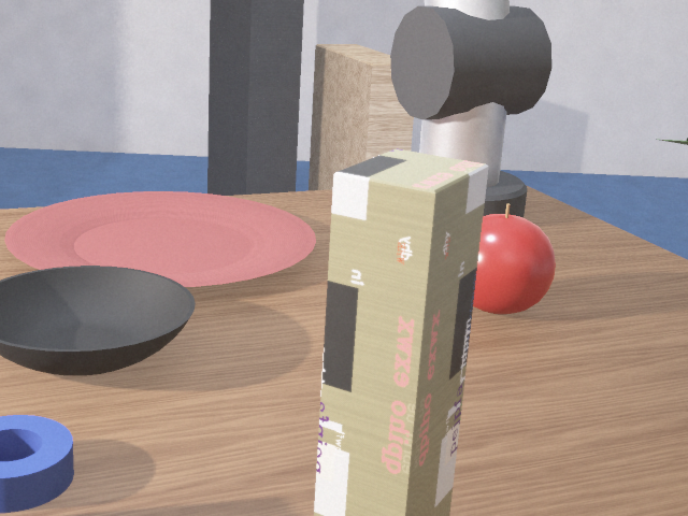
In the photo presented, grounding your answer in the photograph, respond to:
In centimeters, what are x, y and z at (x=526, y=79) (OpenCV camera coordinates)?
(16.8, -16.6, 91.6)

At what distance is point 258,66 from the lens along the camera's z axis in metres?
2.57

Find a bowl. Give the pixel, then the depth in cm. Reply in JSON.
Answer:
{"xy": [80, 317], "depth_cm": 66.6}

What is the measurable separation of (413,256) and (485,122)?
61.6 cm

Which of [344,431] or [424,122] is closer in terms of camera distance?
[344,431]

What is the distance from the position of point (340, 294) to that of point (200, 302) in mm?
390

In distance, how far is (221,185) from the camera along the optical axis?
2878mm

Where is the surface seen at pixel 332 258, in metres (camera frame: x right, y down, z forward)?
(-0.004, 0.000, 0.345)

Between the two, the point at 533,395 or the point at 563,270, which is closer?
the point at 533,395

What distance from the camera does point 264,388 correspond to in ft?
1.96

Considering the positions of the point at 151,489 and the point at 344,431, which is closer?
the point at 344,431

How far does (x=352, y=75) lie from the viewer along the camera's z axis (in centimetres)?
259.6

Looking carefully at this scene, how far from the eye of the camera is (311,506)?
0.48 meters

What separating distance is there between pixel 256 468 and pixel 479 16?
1.752 ft

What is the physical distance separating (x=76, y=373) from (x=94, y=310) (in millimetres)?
100

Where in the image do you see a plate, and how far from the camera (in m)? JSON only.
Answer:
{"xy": [163, 235], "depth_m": 0.851}

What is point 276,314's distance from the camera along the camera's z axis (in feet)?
2.33

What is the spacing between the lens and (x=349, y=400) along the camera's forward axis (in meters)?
0.36

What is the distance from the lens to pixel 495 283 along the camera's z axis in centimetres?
70.0
